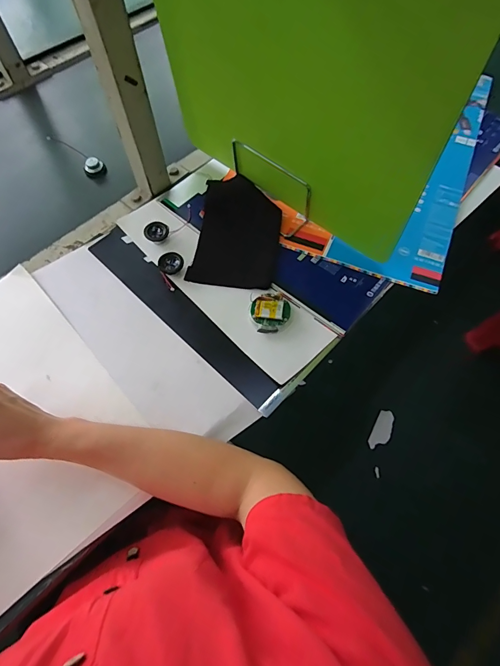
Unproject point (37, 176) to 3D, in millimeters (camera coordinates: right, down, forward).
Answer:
(-394, -291, 692)

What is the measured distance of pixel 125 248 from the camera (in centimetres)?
56.3

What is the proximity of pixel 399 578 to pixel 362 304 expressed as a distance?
3.110ft

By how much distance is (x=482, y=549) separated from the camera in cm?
95.8

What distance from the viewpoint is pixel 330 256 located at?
548 millimetres

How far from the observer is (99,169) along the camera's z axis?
64.9 cm

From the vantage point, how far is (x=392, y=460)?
1225 mm

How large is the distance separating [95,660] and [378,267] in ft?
1.681

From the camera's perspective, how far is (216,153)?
2.060ft

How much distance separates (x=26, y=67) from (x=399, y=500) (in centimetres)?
146.6

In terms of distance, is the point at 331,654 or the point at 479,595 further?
the point at 479,595

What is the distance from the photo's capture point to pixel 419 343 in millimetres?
1313

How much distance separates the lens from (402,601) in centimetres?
102.3

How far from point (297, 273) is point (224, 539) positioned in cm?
35.2

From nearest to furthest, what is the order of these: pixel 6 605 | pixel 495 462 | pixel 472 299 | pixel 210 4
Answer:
pixel 6 605
pixel 210 4
pixel 495 462
pixel 472 299

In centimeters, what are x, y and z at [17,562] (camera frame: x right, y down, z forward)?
(-24.2, 23.9, 38.7)

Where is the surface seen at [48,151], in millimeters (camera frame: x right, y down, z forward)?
(-388, -350, 718)

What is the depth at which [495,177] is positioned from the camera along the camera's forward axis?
0.624m

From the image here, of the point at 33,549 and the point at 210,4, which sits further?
the point at 210,4

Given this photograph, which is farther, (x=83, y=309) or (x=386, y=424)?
(x=386, y=424)

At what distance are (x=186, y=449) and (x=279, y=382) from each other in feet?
0.455

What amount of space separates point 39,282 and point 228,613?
1.596 feet

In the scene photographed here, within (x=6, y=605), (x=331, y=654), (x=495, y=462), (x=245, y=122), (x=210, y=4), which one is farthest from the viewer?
(x=495, y=462)
